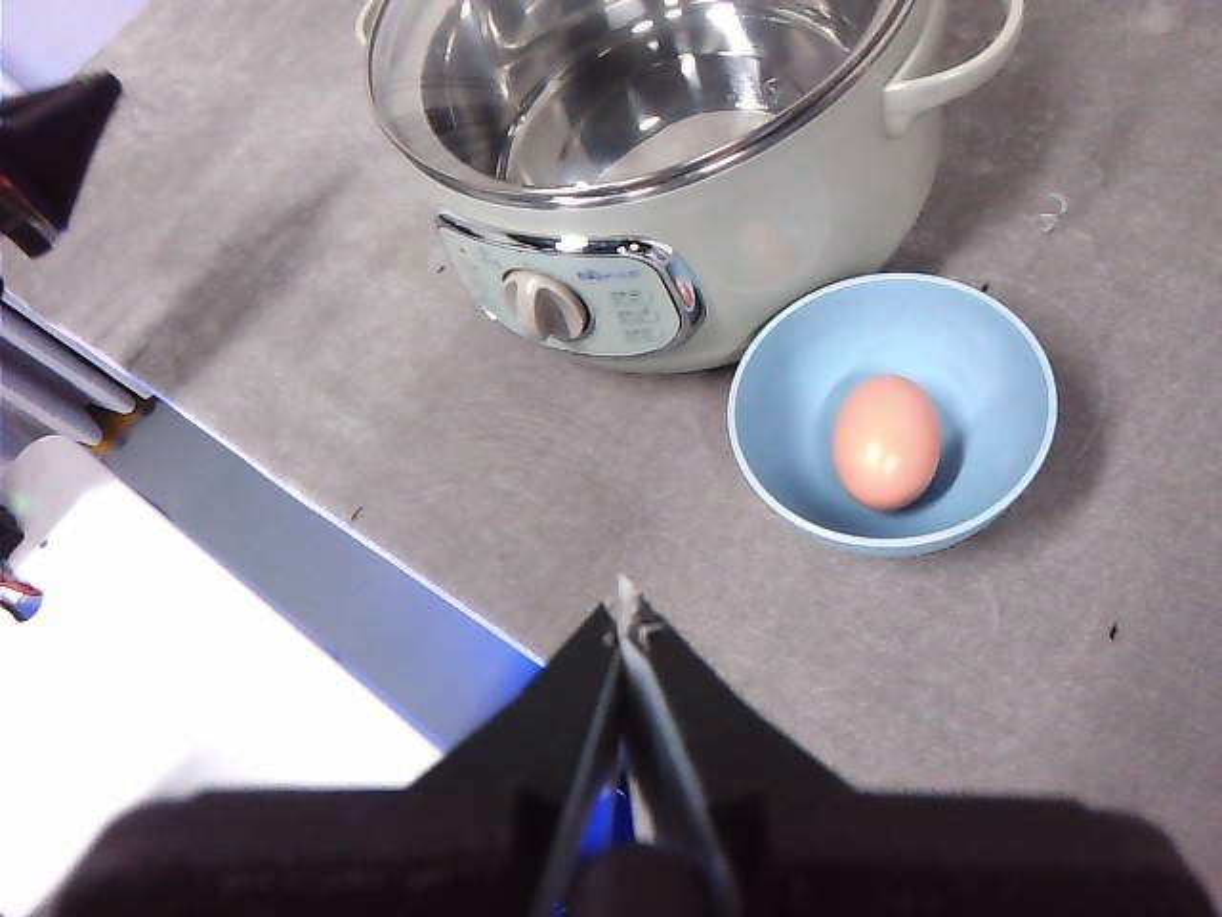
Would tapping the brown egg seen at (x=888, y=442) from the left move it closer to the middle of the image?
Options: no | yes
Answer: no
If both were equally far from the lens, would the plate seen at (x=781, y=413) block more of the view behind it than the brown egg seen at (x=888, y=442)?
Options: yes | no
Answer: yes
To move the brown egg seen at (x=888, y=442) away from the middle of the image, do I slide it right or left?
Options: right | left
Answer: right
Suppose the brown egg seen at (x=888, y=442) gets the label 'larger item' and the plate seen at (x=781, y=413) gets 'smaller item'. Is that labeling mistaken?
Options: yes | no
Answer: yes
